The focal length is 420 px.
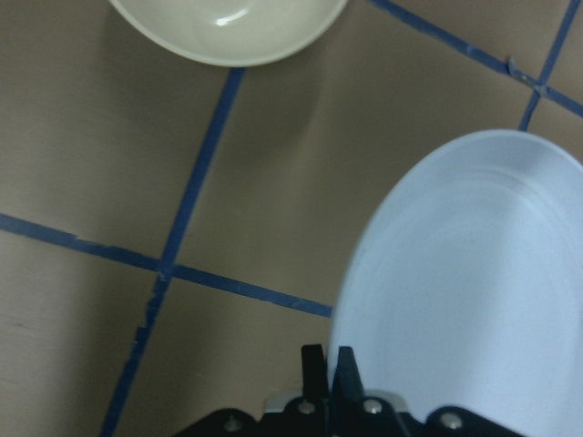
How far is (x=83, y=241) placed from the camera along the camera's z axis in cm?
28.9

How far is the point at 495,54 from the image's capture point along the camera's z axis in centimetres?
35.0

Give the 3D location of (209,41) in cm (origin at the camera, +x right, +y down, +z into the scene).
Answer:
(-5.5, -11.5, 27.2)

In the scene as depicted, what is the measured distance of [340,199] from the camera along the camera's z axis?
1.094 feet

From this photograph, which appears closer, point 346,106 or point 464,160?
point 464,160

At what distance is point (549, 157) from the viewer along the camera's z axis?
0.20m

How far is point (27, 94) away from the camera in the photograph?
268mm

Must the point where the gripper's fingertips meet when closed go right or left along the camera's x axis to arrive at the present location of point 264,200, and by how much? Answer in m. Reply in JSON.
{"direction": "left", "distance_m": 0.035}

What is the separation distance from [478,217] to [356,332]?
8.6cm

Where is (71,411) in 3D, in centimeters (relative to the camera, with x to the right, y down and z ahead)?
(-16.0, 13.8, 30.3)

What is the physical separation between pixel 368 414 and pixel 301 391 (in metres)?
0.03

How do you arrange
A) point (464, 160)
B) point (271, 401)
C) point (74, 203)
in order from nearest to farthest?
1. point (271, 401)
2. point (464, 160)
3. point (74, 203)

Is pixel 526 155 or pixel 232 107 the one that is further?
pixel 232 107

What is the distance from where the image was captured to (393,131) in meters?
0.34

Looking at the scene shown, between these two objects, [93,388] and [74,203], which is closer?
[74,203]

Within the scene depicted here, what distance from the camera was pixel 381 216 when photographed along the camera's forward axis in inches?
7.54

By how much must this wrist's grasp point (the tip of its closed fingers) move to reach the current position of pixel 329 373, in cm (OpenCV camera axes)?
(0.0, -0.5, -1.7)

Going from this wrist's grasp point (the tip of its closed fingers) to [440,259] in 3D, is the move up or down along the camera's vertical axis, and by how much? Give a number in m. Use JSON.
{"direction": "up", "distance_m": 0.037}

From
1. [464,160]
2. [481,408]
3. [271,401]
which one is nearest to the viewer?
[271,401]

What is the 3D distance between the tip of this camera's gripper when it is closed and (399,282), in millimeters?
68

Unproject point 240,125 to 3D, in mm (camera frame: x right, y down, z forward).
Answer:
(-39, -69, 305)

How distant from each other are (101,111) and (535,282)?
28.4cm

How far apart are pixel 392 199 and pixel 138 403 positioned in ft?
0.82

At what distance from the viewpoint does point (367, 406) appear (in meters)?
0.11

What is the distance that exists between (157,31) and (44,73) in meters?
0.09

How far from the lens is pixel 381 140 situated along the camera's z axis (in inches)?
13.18

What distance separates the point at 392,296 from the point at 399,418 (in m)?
0.10
